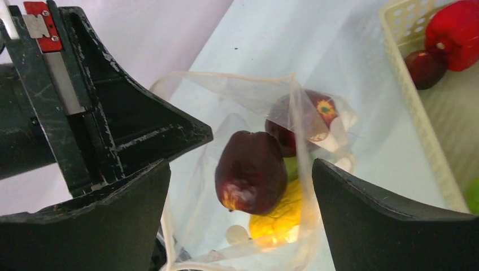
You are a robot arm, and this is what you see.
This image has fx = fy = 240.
<question>A tool is carried from the red pepper at 453,26 straight over to the red wrinkled fruit at 250,174. Does it head left or right in the picture?</question>
<answer>left</answer>
<question>In image pixels, stepping by dx = x of the red wrinkled fruit at 250,174 minus x of the red pepper at 453,26 moves you which way, right or left?</question>
<answer>left</answer>
<question>Cropping slivers off the image's lower edge, which object is lost sooner, the red pepper at 453,26 or the red wrinkled fruit at 250,174?</question>
<answer>the red wrinkled fruit</answer>
